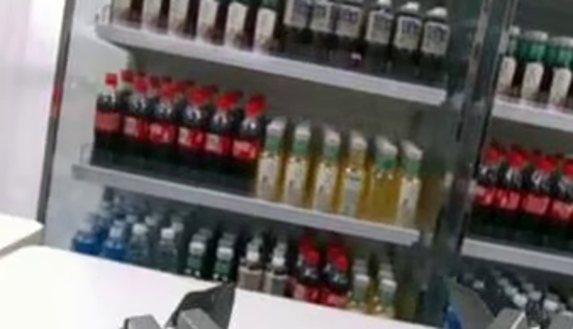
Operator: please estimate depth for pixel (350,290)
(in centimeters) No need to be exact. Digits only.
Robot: 145
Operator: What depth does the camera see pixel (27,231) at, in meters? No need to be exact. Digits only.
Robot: 0.67
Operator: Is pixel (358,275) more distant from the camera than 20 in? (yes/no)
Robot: Yes.
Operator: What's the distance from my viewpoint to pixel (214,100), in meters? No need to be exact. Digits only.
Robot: 1.43
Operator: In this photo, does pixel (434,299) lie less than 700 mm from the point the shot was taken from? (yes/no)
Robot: No.
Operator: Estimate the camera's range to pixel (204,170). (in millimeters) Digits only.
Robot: 1439
